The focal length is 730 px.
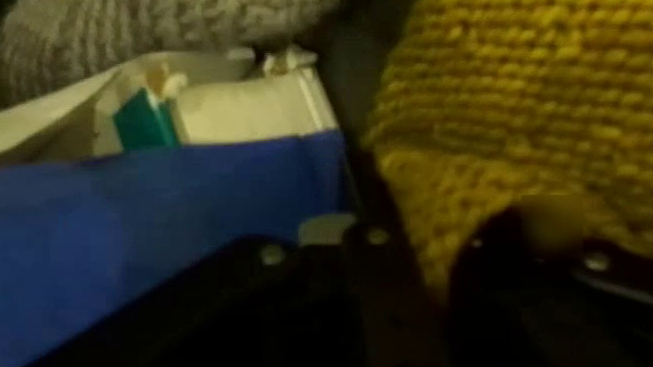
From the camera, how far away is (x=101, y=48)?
0.186 m

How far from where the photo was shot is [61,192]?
129mm

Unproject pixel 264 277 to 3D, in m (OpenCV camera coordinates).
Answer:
(-0.010, 0.014, 0.114)

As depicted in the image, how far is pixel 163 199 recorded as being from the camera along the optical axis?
5.55 inches

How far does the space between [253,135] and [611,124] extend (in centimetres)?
7.2

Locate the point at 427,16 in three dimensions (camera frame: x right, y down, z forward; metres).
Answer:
(0.020, -0.034, 0.150)

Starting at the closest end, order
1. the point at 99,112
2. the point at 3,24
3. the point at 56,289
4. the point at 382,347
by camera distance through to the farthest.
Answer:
the point at 382,347 < the point at 56,289 < the point at 99,112 < the point at 3,24

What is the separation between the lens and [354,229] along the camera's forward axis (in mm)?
132

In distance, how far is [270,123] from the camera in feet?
0.546

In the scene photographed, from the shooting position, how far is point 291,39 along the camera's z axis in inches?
6.96

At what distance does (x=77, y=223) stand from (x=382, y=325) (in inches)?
2.40

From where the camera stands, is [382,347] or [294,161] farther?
[294,161]

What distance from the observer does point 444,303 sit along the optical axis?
0.406 ft

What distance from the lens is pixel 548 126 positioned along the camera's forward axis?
14.1 cm

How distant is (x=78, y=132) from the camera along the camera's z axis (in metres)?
0.160

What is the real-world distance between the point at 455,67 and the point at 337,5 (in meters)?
0.039

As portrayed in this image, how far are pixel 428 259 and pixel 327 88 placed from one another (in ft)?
0.225

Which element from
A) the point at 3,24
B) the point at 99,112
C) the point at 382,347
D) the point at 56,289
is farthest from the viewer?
the point at 3,24

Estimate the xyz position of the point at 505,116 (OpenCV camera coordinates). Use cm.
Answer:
(3.4, -1.3, 14.4)

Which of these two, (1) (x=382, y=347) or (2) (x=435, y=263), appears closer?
(1) (x=382, y=347)

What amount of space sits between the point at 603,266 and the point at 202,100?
0.084 metres

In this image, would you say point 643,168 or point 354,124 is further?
point 354,124
